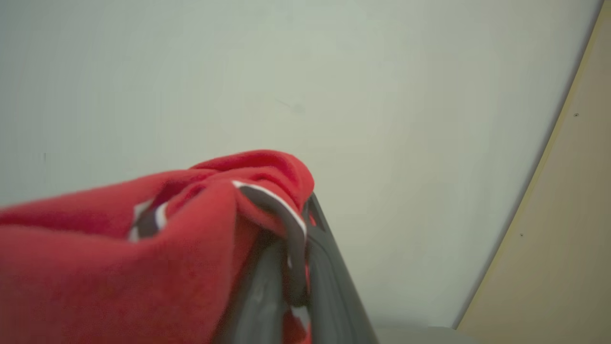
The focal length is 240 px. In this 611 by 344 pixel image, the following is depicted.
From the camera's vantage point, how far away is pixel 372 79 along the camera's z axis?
0.50m

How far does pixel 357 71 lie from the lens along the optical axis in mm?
496

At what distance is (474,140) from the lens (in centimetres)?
57.7

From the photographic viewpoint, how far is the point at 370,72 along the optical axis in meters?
0.50

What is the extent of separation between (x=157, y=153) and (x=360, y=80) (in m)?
0.45

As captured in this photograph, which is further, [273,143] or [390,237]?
[390,237]

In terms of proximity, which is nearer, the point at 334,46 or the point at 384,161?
the point at 334,46

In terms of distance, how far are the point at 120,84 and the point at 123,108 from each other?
0.04m

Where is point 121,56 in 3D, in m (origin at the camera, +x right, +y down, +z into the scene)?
(-0.332, -0.242, 0.402)

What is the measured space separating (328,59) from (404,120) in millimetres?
223

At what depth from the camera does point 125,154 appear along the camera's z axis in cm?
44.6

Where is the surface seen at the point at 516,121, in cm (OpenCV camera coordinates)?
(54.1, -17.6, 57.1)

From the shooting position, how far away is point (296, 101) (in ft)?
1.64

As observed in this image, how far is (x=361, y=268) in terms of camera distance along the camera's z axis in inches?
25.38

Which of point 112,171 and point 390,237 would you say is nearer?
point 112,171

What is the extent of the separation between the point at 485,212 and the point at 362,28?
59.4 cm

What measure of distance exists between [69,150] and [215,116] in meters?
0.28

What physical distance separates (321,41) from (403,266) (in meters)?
0.61

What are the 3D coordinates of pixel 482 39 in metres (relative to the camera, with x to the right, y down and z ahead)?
(0.396, -0.337, 0.496)

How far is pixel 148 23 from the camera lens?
15.76 inches

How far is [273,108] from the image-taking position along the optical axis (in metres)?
0.49
